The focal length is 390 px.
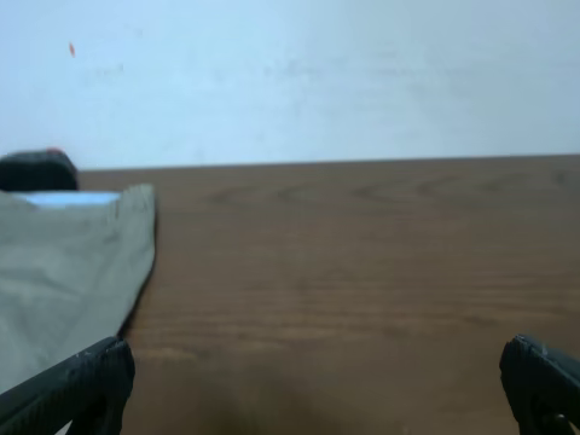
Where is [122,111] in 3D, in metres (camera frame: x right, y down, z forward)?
(-0.231, -0.147, 0.562)

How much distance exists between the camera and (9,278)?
1.136 feet

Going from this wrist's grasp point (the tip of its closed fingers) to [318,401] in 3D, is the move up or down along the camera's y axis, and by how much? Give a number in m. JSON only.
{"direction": "down", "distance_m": 0.105}

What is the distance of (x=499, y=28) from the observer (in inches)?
21.50

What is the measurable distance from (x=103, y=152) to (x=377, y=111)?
1.355ft

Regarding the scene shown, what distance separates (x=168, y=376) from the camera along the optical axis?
1.028 feet

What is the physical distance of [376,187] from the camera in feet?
1.87

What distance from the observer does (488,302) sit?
37.8 cm

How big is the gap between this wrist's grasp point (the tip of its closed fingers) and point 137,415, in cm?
24.8

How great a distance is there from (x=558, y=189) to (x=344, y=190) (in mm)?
339

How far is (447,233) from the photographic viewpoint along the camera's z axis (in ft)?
1.56

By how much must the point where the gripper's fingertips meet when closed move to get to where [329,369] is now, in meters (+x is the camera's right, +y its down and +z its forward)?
(0.026, 0.090, 0.222)

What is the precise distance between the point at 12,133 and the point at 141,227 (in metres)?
0.28

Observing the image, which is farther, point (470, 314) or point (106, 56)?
point (106, 56)

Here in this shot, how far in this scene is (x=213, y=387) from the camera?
0.30 m

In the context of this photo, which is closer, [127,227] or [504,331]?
[504,331]

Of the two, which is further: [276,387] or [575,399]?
[276,387]

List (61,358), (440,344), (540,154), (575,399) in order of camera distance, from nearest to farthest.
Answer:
(575,399) < (61,358) < (440,344) < (540,154)

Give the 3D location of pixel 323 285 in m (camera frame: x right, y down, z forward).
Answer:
(0.035, 0.069, 0.398)

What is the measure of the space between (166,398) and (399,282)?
0.792 ft

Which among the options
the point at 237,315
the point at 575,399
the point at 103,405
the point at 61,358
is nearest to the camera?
the point at 575,399

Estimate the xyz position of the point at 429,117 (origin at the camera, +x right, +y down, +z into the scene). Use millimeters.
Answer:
(224, -160, 613)

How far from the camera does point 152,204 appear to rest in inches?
18.79

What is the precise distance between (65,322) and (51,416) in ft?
0.94

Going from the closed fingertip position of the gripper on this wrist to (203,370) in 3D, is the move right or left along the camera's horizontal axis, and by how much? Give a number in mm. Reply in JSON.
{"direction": "left", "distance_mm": 75}

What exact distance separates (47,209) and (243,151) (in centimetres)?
26.8

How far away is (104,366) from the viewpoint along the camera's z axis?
0.09 metres
